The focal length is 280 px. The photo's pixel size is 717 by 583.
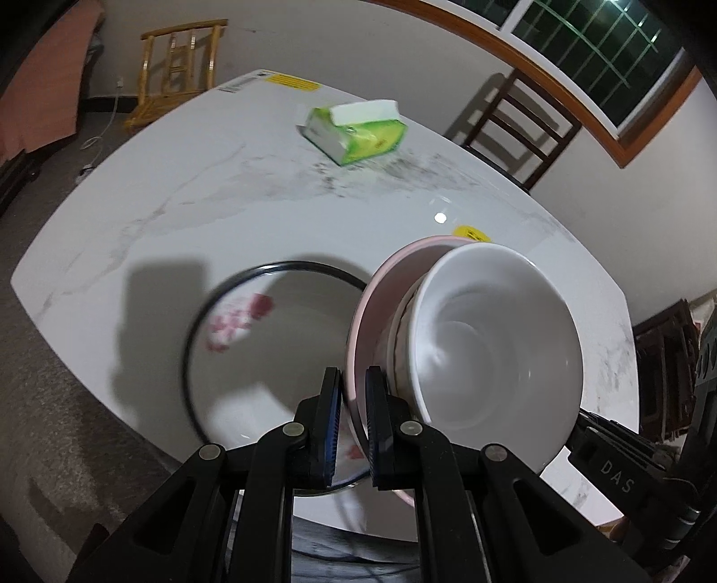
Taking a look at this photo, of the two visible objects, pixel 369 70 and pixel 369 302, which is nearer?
pixel 369 302

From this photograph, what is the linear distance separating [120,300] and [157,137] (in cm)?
29.6

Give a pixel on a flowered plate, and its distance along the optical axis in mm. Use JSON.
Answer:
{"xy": [278, 350], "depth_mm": 225}

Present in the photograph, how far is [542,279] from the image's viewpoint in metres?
0.131

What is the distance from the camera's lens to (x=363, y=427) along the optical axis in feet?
0.358

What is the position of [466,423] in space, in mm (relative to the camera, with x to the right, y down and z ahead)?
(65, 71, 145)

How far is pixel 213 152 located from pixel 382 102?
10.35 inches

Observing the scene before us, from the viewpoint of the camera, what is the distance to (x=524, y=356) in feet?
0.489

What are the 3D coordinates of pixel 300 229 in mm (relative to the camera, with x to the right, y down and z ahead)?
(-63, -84, 296)

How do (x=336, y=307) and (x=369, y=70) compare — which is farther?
(x=369, y=70)

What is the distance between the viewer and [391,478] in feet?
0.207

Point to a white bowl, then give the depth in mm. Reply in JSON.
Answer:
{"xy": [493, 337], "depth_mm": 159}

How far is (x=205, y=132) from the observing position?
1.068 feet

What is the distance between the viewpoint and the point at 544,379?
135 millimetres

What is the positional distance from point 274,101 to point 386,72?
0.707 m

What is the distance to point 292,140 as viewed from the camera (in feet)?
1.195

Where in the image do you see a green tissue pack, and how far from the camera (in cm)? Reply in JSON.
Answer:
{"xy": [358, 130], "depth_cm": 33.1}

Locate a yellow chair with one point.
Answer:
(179, 58)

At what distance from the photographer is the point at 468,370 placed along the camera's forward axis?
0.158 meters

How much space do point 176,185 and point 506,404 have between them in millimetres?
407

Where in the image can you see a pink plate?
[376, 305]

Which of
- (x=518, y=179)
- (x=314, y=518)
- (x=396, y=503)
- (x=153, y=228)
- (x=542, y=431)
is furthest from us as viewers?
(x=518, y=179)

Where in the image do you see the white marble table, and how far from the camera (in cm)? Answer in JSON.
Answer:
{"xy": [179, 202], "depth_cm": 26.3}
